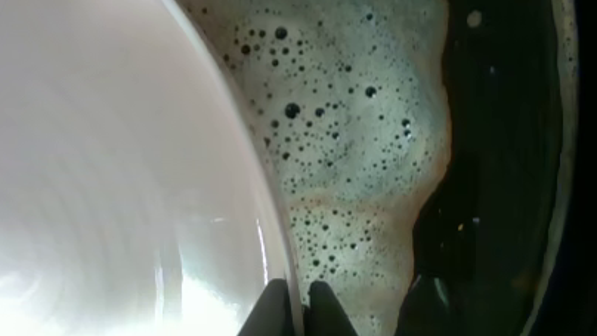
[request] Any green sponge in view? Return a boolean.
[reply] false
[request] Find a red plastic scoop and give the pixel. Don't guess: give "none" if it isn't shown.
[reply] none
